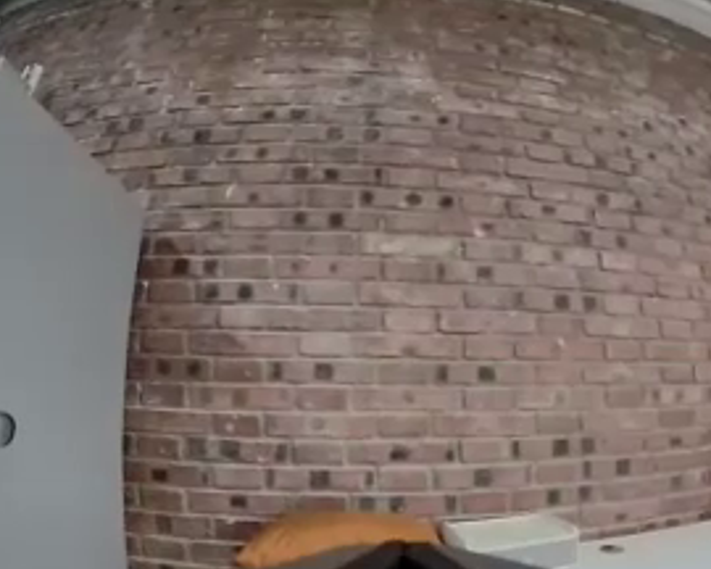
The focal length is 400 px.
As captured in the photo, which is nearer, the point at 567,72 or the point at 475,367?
the point at 475,367

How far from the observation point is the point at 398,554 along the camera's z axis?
94 mm

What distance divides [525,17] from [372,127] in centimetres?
71.5

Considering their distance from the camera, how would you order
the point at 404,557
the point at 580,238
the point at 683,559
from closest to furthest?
the point at 404,557 → the point at 683,559 → the point at 580,238

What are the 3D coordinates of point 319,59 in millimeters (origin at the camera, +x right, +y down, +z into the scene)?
(-109, -633, 1083)

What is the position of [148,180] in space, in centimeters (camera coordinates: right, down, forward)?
(-52.8, -27.4, 98.8)

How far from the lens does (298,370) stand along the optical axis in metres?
0.85

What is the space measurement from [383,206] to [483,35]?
687 millimetres

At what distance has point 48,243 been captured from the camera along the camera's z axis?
1.860 ft

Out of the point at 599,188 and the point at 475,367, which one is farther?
the point at 599,188

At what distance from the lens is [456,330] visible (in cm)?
87.2

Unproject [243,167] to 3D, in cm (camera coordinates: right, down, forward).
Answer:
(-27.8, -29.2, 98.8)

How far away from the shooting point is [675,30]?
120.1cm

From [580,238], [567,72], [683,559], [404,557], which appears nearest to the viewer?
[404,557]

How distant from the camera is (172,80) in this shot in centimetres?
107.8

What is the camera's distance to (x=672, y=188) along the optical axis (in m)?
0.98

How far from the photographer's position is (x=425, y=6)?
3.779ft

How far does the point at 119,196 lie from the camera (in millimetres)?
775

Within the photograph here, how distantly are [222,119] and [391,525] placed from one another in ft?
3.40

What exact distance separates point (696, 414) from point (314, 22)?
1.56 metres

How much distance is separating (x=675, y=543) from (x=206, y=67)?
1.73m

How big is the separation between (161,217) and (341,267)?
0.46m

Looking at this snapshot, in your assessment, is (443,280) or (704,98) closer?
(443,280)
